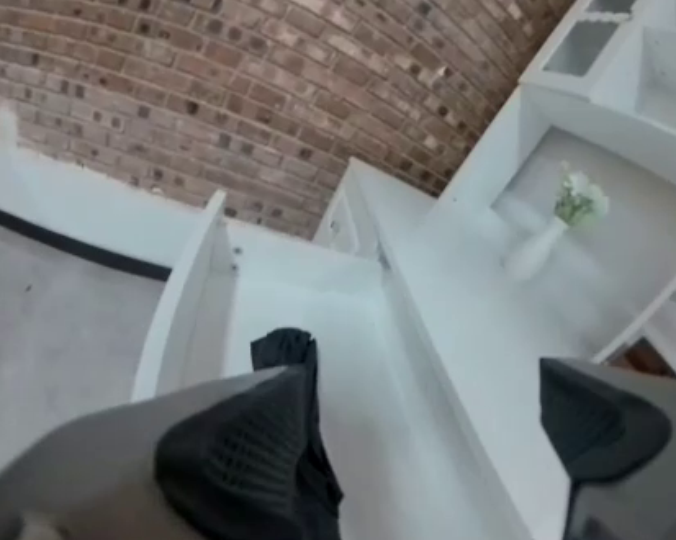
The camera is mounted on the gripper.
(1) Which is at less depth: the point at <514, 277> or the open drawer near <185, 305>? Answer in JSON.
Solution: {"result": "open drawer near <185, 305>"}
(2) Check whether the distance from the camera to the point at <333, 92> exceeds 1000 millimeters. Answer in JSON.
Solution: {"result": false}
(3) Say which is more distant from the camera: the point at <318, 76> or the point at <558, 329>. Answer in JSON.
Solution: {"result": "point at <318, 76>"}
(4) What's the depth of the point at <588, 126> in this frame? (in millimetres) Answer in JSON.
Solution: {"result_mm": 390}
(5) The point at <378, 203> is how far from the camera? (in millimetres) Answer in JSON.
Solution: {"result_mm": 500}
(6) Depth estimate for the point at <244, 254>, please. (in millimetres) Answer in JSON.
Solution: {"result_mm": 356}
